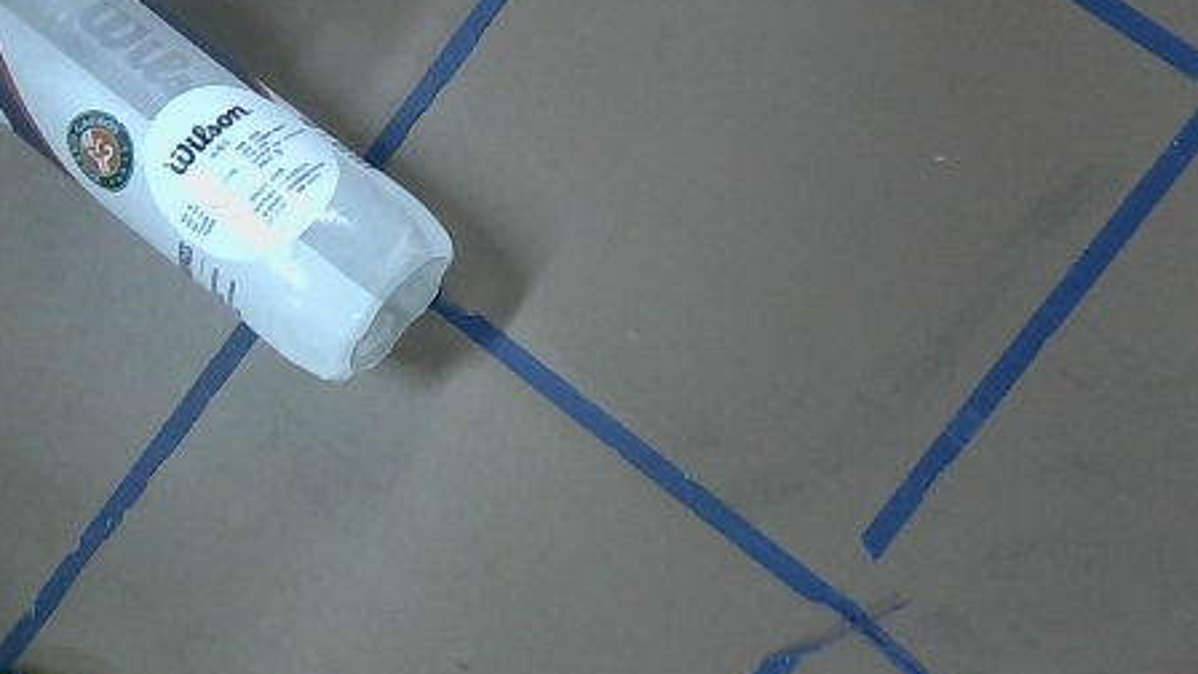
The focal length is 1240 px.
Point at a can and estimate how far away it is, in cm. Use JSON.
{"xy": [212, 167], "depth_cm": 42.9}
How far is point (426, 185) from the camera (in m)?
0.496
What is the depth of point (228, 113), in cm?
43.5
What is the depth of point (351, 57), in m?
0.503
